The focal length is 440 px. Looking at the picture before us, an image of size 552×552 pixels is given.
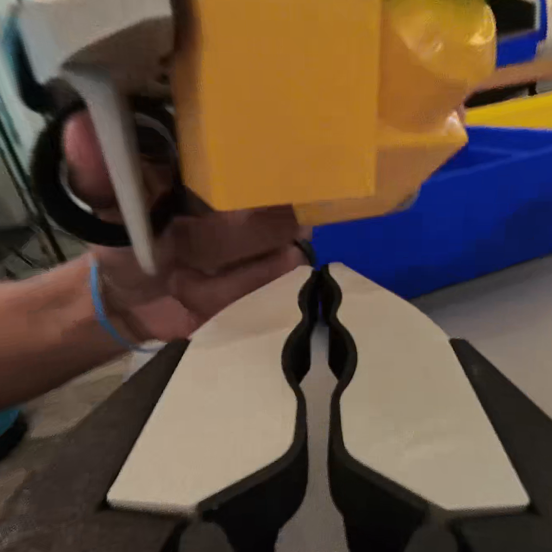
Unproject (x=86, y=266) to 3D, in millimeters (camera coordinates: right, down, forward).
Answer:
(-112, -4, 279)

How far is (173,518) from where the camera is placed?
6.2cm

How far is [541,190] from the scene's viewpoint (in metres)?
0.354

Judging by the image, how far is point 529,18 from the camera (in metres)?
0.094

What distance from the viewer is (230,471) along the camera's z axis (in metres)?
0.067

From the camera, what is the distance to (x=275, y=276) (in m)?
0.163

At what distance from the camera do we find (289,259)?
0.166m

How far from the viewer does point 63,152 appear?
0.120m

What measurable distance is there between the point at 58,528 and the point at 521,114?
2.200ft

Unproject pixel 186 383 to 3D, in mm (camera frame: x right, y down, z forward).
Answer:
(-16, 21, 84)

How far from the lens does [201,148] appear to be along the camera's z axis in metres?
0.074

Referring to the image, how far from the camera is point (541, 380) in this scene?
24.6 cm

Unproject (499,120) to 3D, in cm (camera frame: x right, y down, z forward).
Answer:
(30.0, -20.3, 56.7)
